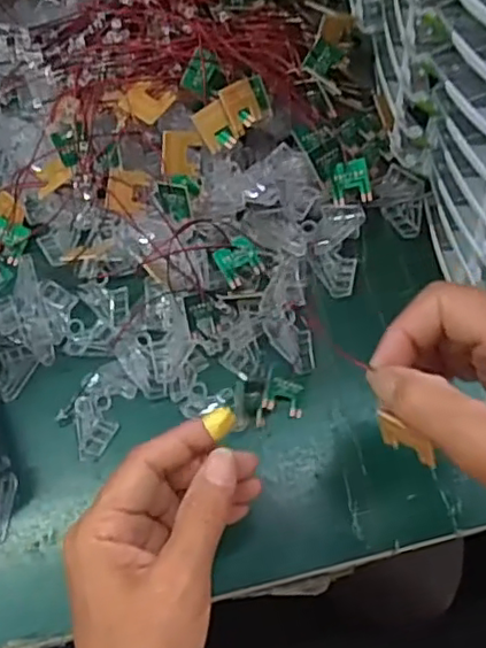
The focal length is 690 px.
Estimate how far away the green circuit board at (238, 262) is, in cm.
42.1
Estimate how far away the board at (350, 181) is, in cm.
41.8
